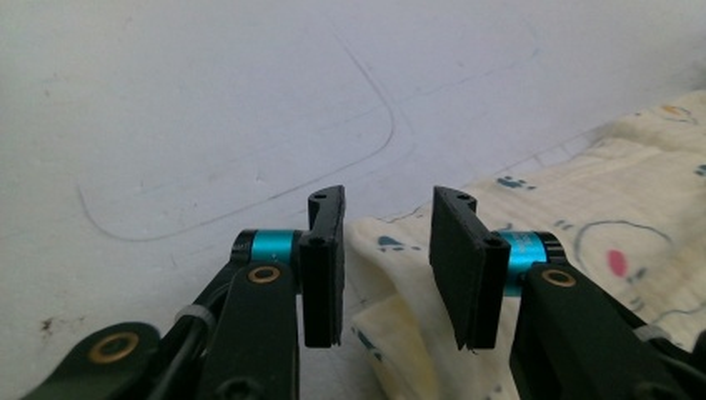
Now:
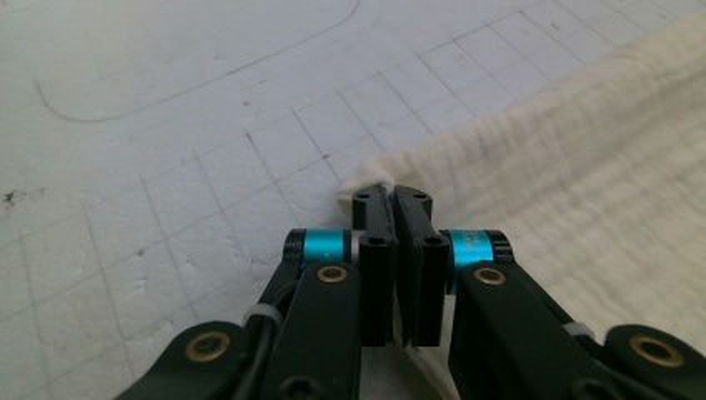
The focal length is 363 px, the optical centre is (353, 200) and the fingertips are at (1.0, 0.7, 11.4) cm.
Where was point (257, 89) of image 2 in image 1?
[296, 219]
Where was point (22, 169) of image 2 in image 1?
[62, 292]
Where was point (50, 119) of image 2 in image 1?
[92, 234]
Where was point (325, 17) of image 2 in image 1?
[362, 144]
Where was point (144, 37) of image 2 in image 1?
[188, 147]
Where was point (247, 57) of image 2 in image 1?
[288, 181]
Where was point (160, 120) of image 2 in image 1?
[203, 246]
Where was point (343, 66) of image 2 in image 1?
[379, 201]
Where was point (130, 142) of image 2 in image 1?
[173, 268]
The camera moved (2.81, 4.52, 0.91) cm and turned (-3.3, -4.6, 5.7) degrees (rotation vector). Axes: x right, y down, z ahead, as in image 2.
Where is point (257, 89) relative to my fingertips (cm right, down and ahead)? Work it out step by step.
Match in image 1: (296, 219)
Lens distortion: small
Corrected for the turn = (296, 219) rotated by (3.3, 4.6, -5.7) degrees = (327, 202)
Shift in y = 202 - 89 = 113 px
Pixels from centre = 202 - 200 = 2 px
Depth = (focal length * move down - pixels from centre * move ahead) / shift = (363 * 4.52 - 2 * 0.91) / 113 = (1640.76 - 1.82) / 113 = 1638.94 / 113 = 14.5 cm
Right of the camera = (x - centre x) * depth / focal length = (257 - 353) * 14.5 / 363 = -3.8 cm
Down from the camera = (y - centre y) * depth / focal length = (89 - 200) * 14.5 / 363 = -4.4 cm
From the fingertips = (right, down, depth) - fingertips = (-3.8, -4.4, 14.5) - (1.0, 0.7, 11.4) = (-4.8, -5.1, 3.1) cm
Would the fingertips close on that exact spot? no
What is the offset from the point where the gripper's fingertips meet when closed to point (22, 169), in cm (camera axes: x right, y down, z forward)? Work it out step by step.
Match in image 1: (62, 292)
Lens distortion: small
Corrected for the turn = (62, 292) rotated by (3.3, 4.6, -5.7) degrees = (119, 290)
Shift in y = 290 - 169 = 121 px
Pixels from centre = 290 - 200 = 90 px
Depth = (focal length * move down - pixels from centre * move ahead) / shift = (363 * 4.52 - 90 * 0.91) / 121 = (1640.76 - 81.9) / 121 = 1558.86 / 121 = 12.9 cm
Right of the camera = (x - centre x) * depth / focal length = (22 - 353) * 12.9 / 363 = -11.8 cm
Down from the camera = (y - centre y) * depth / focal length = (169 - 200) * 12.9 / 363 = -1.1 cm
From the fingertips = (right, down, depth) - fingertips = (-11.8, -1.1, 12.9) - (1.0, 0.7, 11.4) = (-12.8, -1.8, 1.5) cm
Would the fingertips close on that exact spot? no
